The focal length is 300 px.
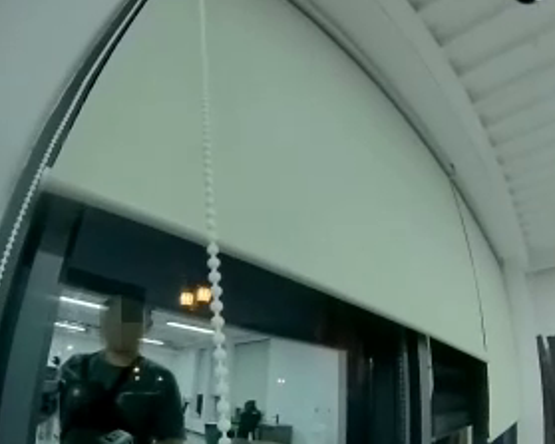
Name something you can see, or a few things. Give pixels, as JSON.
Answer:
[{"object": "chain", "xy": [209, 196]}]

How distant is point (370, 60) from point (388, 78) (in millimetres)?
118

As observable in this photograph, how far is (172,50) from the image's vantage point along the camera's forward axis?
16.35 inches

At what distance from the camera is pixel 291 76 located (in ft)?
2.15

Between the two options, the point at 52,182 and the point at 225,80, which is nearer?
the point at 52,182

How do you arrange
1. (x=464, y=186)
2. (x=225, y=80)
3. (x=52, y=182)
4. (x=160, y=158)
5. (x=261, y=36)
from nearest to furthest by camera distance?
(x=52, y=182), (x=160, y=158), (x=225, y=80), (x=261, y=36), (x=464, y=186)

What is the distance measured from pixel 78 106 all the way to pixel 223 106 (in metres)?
0.21

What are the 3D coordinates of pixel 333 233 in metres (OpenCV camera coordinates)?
(0.091, 0.018, 0.500)

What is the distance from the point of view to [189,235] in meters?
0.30

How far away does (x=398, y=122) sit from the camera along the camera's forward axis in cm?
122.7

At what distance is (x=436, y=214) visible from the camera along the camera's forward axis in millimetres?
1112

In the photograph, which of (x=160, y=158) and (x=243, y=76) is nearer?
(x=160, y=158)

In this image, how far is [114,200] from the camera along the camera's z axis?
257mm

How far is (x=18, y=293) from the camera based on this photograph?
0.22 meters

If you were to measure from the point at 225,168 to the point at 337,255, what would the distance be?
22.4 centimetres

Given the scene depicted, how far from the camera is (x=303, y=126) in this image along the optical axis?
58.6 cm

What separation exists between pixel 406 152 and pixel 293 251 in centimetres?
89.2

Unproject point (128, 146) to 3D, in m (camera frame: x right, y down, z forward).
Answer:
(-0.150, -0.085, 0.293)
